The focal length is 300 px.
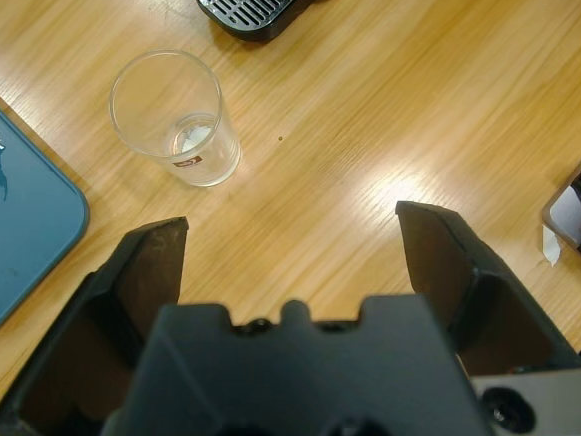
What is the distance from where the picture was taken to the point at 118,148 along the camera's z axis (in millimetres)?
271

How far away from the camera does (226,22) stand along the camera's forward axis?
0.26 meters

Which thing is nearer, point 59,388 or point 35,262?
point 59,388

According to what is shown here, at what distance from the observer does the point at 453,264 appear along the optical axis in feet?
0.27

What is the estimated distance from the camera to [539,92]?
27.4cm

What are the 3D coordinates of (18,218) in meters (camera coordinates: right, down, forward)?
(-0.242, 0.000, 0.263)

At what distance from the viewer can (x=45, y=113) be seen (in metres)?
0.28

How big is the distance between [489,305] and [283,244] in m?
0.20

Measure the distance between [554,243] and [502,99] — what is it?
136 millimetres

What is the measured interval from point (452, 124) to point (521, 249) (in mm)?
125

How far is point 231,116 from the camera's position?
27.5cm

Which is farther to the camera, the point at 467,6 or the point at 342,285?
the point at 467,6

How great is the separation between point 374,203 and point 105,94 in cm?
26.1

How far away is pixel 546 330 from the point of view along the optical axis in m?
0.06

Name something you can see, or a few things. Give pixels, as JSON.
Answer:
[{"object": "small clear glass tumbler", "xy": [174, 120]}]

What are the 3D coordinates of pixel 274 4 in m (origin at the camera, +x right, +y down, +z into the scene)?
(-0.013, -0.178, 0.261)

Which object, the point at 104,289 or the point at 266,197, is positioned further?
the point at 266,197

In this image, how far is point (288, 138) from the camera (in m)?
0.27
